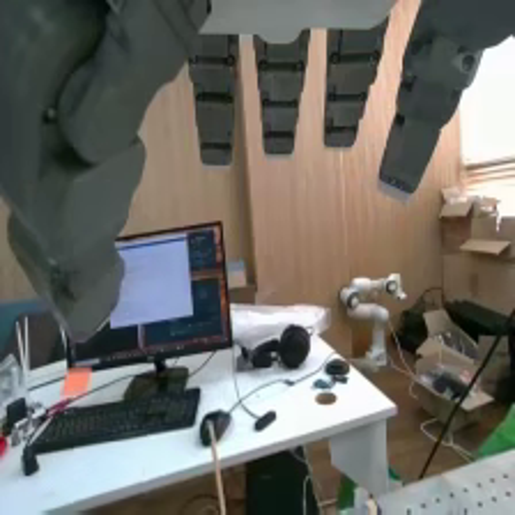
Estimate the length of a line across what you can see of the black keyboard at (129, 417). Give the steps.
Real size ≈ 42.7 cm
Edge pixels: (42, 433), (196, 406)
Size in the image = √((196 - 42)² + (433 - 406)²) = 156 px
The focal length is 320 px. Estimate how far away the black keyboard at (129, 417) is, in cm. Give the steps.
Depth = focal length × real size / size in the image = 320 × 42.7 / 156 = 87.6 cm
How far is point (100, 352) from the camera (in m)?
1.023
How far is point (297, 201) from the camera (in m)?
2.691
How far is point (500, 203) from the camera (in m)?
2.650
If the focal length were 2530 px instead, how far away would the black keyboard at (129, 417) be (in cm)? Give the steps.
Depth = focal length × real size / size in the image = 2530 × 42.7 / 156 = 692.5 cm
